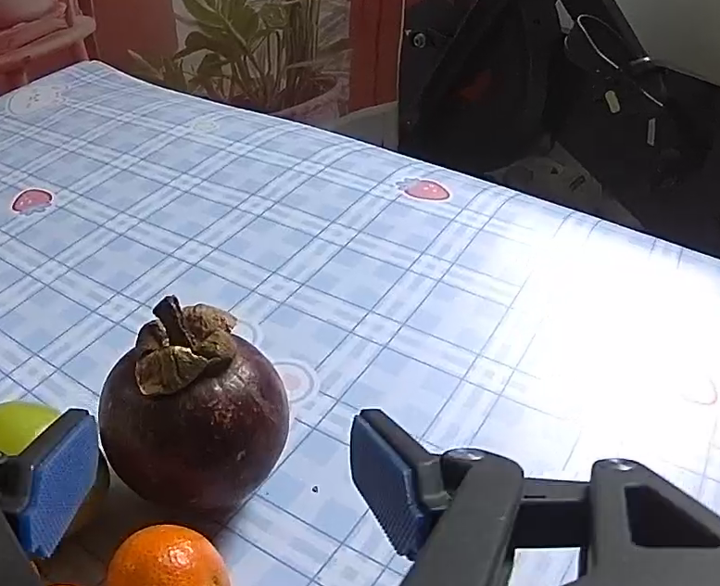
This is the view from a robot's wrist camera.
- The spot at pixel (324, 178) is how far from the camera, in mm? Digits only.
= 395
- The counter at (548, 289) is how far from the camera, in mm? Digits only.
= 317
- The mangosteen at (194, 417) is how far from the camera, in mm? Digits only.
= 192
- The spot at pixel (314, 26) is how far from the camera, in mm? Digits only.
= 1022
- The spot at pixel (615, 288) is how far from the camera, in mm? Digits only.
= 318
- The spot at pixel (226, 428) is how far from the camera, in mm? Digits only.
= 195
